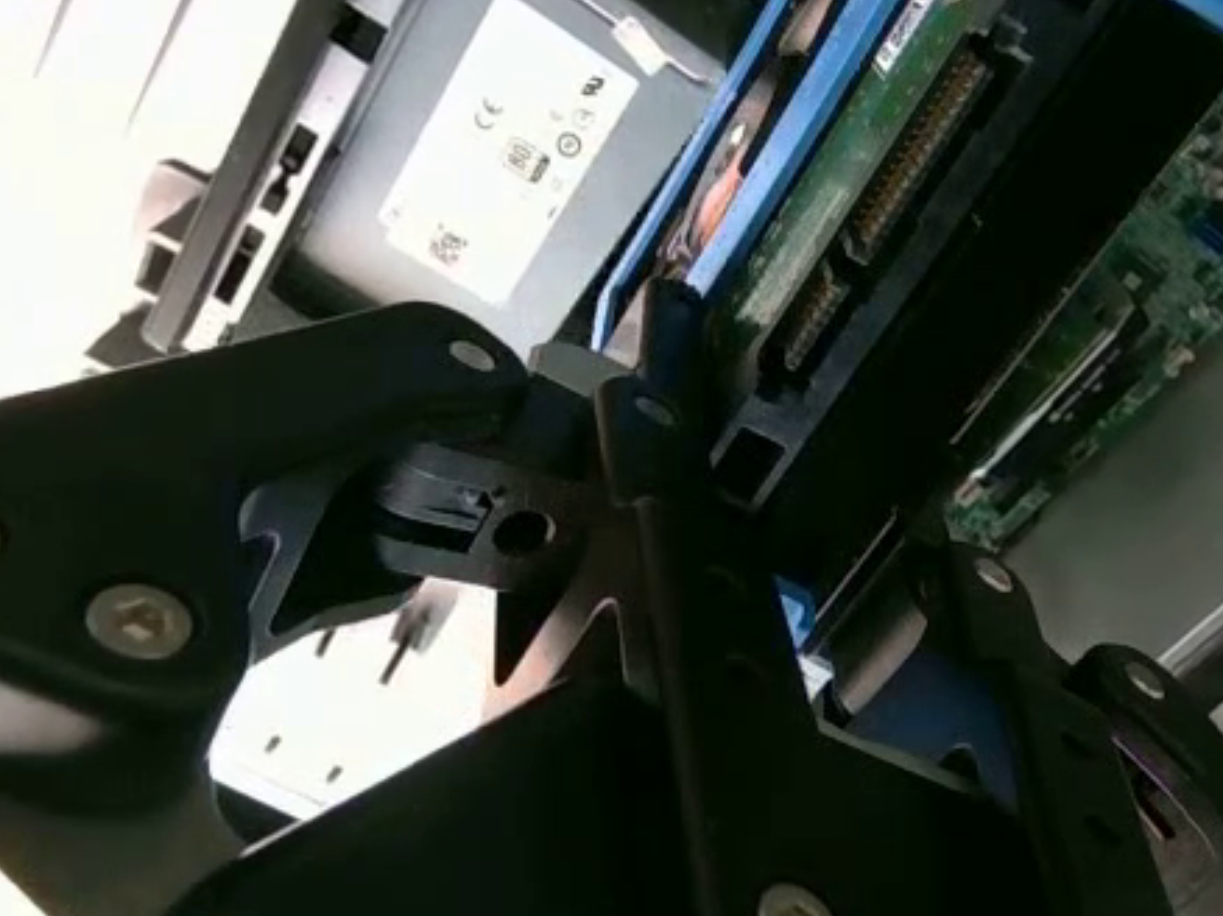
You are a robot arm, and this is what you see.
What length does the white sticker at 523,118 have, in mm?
Tip to tip, the white sticker at 523,118 measures about 76 millimetres.
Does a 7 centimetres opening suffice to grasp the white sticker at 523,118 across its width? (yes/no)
Yes
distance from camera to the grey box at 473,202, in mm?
The range from the camera to the grey box at 473,202 is 311 millimetres.
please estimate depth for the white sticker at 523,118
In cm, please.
The white sticker at 523,118 is at a depth of 30 centimetres.
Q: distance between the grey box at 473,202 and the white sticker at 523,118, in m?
A straight line from the grey box at 473,202 to the white sticker at 523,118 would be 0.03 metres long.
